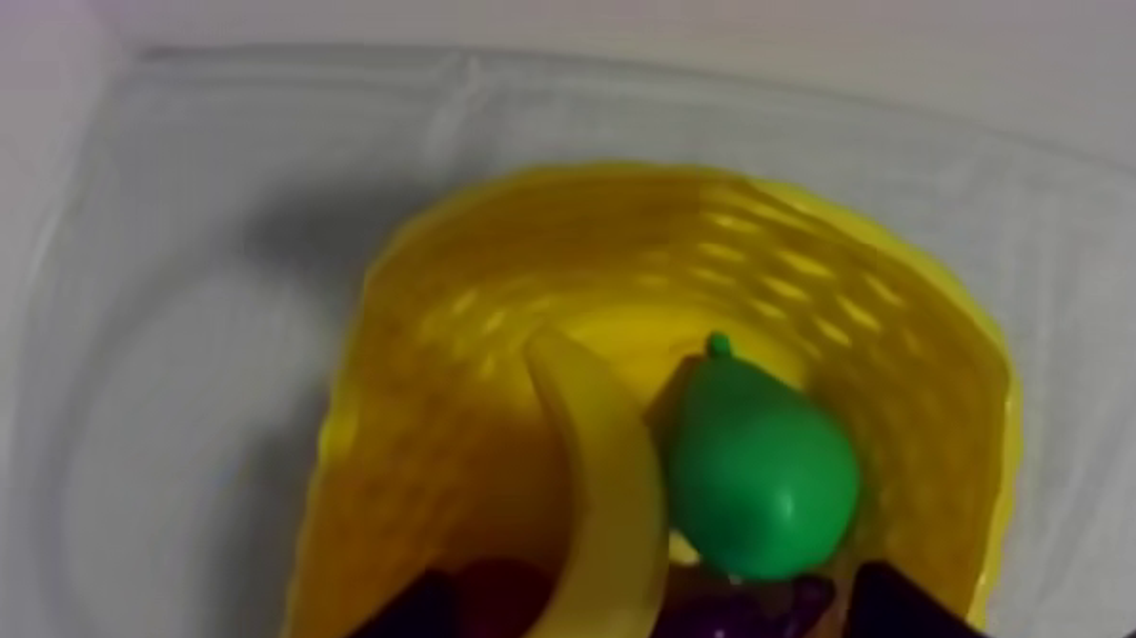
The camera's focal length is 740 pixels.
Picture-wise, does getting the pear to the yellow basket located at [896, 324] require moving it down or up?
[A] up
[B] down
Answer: A
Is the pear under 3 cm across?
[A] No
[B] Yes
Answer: A
